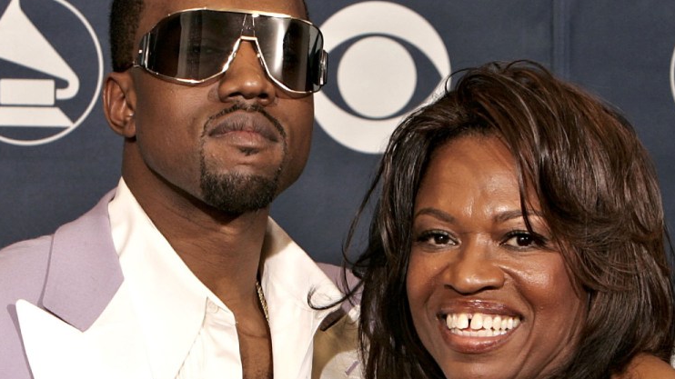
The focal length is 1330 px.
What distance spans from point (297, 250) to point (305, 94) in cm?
39

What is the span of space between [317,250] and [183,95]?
790mm

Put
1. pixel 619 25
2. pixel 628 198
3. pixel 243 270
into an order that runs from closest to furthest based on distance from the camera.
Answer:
pixel 628 198 < pixel 243 270 < pixel 619 25

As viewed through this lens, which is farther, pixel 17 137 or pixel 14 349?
pixel 17 137

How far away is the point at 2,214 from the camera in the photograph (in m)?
3.11

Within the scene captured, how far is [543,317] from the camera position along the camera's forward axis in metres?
2.12

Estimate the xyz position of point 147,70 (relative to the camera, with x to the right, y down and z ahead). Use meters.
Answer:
(-0.37, -0.24, 2.62)

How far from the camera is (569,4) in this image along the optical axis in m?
3.31

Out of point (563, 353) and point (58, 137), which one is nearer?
point (563, 353)

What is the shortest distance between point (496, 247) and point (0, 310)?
903 millimetres

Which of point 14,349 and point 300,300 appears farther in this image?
point 300,300

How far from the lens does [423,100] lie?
3264 mm

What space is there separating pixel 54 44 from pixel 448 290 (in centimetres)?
138

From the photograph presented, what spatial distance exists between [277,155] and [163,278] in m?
0.33

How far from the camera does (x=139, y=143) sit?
8.80 ft

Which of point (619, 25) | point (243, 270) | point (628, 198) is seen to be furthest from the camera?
point (619, 25)

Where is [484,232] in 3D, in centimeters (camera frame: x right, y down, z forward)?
(23, 7, 213)

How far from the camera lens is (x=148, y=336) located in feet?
8.23

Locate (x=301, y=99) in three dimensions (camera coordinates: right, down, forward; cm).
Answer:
(-7, -18, 264)

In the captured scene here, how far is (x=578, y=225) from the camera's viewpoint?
6.96 ft

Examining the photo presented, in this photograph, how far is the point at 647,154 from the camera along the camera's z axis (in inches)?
88.5

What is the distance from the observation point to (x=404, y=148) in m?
2.33

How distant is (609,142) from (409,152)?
1.13ft
